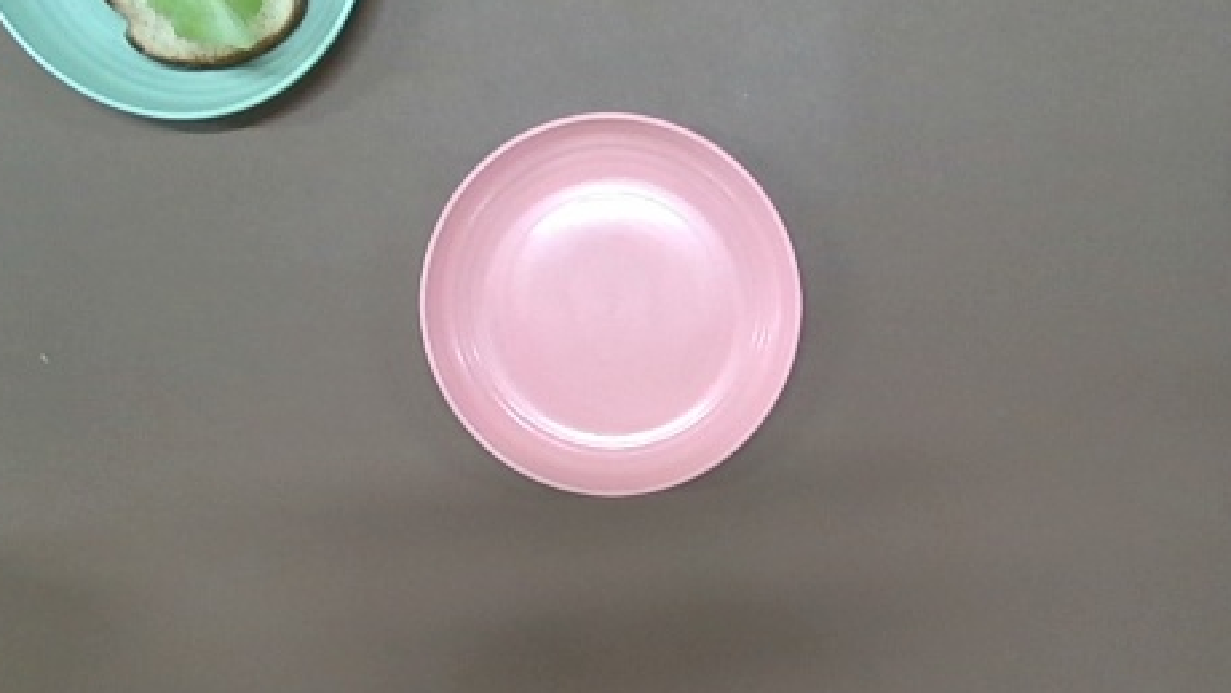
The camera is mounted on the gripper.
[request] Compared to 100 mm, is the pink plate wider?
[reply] yep
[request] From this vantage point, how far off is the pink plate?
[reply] 554 mm
